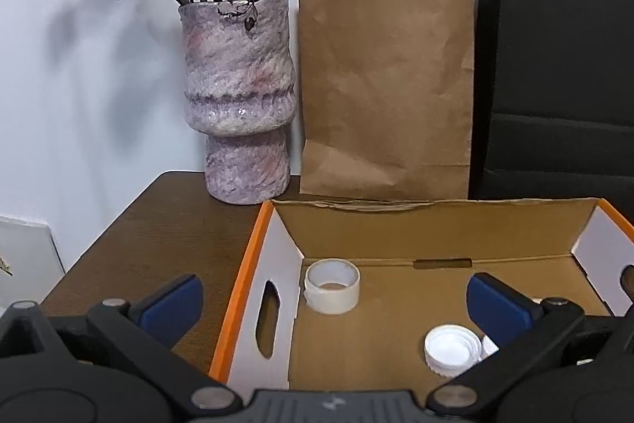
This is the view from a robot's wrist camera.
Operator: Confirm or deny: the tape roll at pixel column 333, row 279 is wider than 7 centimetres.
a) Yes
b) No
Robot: b) No
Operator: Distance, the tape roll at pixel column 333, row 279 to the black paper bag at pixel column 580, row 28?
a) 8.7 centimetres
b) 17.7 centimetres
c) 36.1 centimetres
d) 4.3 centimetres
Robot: c) 36.1 centimetres
